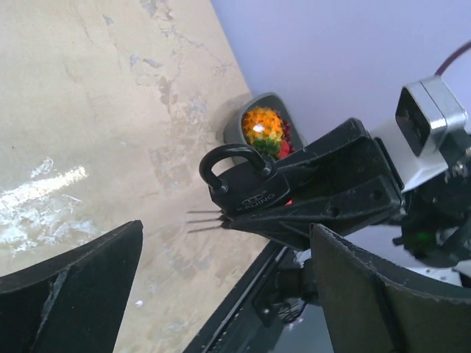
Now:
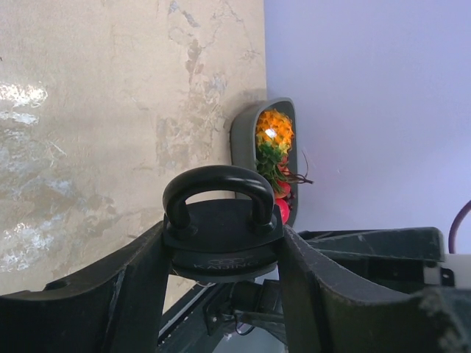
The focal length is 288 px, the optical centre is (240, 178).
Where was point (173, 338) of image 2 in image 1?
[229, 334]
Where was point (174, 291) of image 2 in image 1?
[215, 293]
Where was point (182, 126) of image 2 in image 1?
[175, 150]
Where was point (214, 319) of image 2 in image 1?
[266, 311]
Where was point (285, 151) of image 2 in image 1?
[278, 140]
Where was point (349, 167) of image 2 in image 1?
hidden
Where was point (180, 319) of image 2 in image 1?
[232, 317]
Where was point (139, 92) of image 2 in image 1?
[126, 135]
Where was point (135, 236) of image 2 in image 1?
[161, 252]
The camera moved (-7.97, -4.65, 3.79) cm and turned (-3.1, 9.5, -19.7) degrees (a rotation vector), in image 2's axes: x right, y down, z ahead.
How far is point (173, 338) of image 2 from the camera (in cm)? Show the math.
Same point in image 1: (229, 334)
Lens distortion: small
With the camera's turn undone = (229, 334) rotated by (3.1, -9.5, 19.7) degrees = (132, 299)
Parallax in x = 132 - 173 = -41 px
Pixels from centre = 132 - 240 = -108 px
Depth = (focal length · move right - pixels from centre · move ahead) / parallax = (288 · (-7.97) - (-108) · 3.79) / (-41) = (-2295.36 - (-409.32)) / (-41) = -1886.04 / (-41) = 46.0 cm
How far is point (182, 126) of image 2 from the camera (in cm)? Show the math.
Same point in image 1: (175, 150)
Lens distortion: small
With the camera's turn undone = (175, 150) rotated by (3.1, -9.5, 19.7) degrees = (140, 103)
Parallax in x = 140 - 182 = -42 px
Pixels from centre = 140 - 240 = -100 px
Depth = (focal length · move right - pixels from centre · move ahead) / parallax = (288 · (-7.97) - (-100) · 3.79) / (-42) = (-2295.36 - (-379)) / (-42) = -1916.36 / (-42) = 45.6 cm
